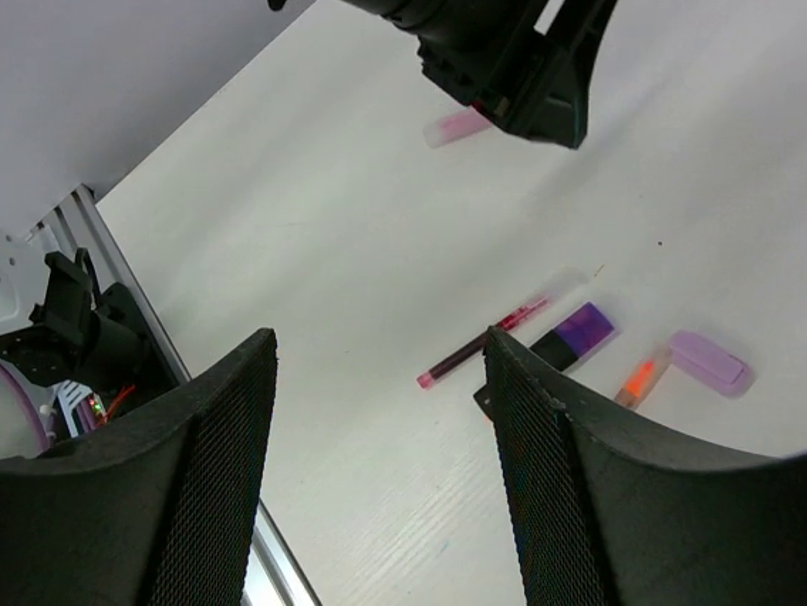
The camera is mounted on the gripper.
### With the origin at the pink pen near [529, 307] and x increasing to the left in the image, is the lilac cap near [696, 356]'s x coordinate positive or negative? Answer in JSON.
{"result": "negative"}

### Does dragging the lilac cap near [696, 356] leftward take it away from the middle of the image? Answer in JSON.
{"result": "no"}

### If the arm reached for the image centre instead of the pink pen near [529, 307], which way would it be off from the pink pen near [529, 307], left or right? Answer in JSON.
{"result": "left"}

